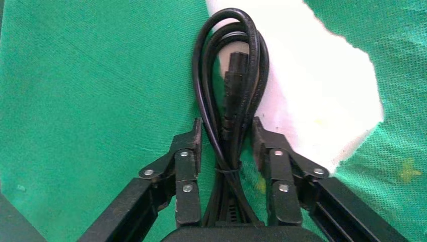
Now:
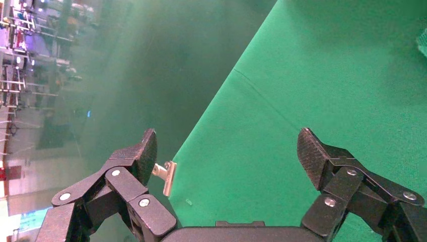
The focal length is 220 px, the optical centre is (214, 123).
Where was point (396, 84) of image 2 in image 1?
out of view
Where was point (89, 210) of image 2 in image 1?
on the gripper
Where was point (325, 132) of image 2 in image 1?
[118, 56]
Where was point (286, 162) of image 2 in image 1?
[95, 107]
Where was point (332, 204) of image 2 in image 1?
on the gripper
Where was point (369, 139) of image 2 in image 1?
[157, 53]
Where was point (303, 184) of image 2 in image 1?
[118, 128]
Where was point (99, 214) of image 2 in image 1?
on the gripper
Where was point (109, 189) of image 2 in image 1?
on the gripper
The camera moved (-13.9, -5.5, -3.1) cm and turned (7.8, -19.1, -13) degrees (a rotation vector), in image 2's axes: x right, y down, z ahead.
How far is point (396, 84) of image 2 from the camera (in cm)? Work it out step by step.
Match in image 1: out of view, so can't triangulate
Depth by eye ~ 22.0 cm
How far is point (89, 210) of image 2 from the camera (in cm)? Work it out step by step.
Match in image 1: it moves with the camera, so can't triangulate
Depth by eye ~ 9.6 cm
